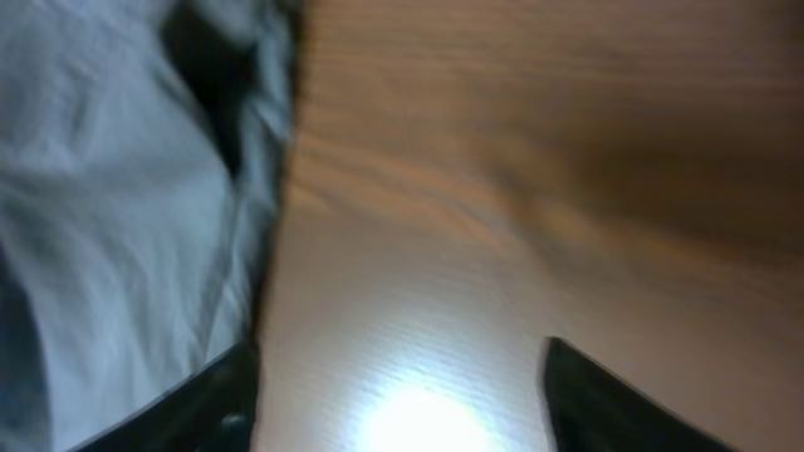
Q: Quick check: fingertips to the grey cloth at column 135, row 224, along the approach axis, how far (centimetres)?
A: 17.2 cm
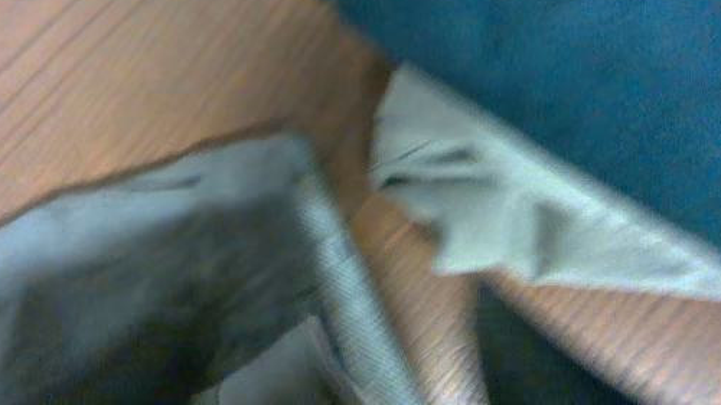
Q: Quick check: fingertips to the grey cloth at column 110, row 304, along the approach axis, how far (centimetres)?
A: 10.6 cm
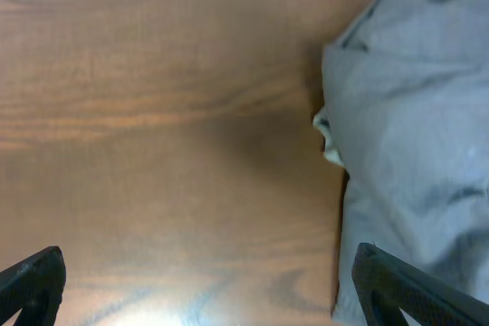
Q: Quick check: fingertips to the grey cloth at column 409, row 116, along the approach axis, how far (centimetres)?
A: 15.5 cm
